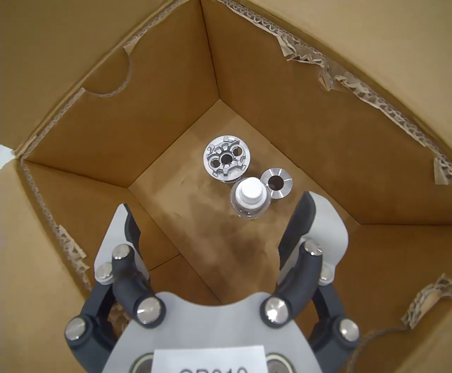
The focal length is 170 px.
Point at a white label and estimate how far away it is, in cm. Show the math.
Position in the image: (248, 359)
Edges: (153, 359), (265, 359)
Size in pixels = 265 − 153 = 112 px
Real size ≈ 3.4 cm
Depth = focal length × real size ÷ size in pixels = 170 × 3.4 ÷ 112 = 5.2 cm
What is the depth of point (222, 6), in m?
0.140
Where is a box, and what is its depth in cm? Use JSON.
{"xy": [327, 109], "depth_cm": 14.2}
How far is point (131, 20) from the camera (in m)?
0.137
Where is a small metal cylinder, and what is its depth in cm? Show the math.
Position in the image: (278, 180)
Edges: (270, 168), (286, 195)
Size in pixels = √((286 − 270)² + (195 − 168)²) = 31 px
Real size ≈ 3.8 cm
Depth = focal length × real size ÷ size in pixels = 170 × 3.8 ÷ 31 = 20.8 cm
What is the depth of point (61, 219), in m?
0.141
